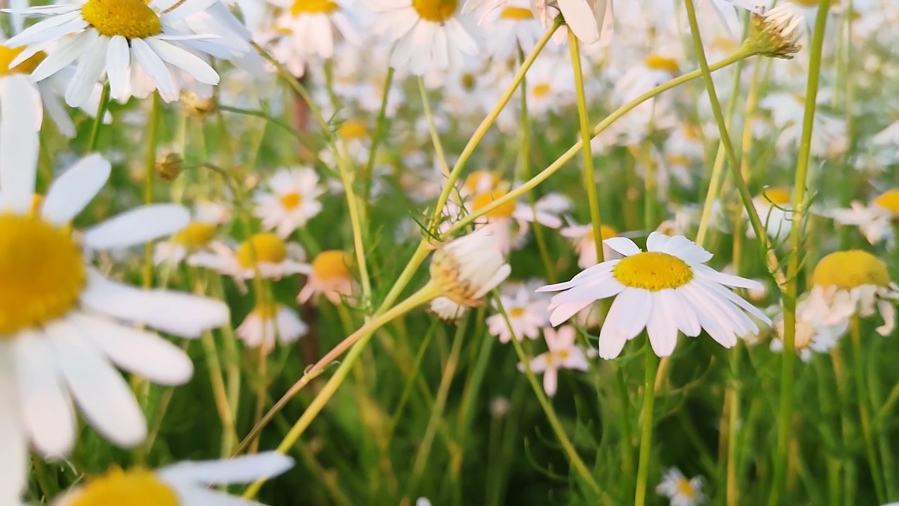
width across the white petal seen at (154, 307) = 4 millimeters
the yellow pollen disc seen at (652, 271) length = 12 millimeters
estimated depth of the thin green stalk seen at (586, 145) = 149 millimeters
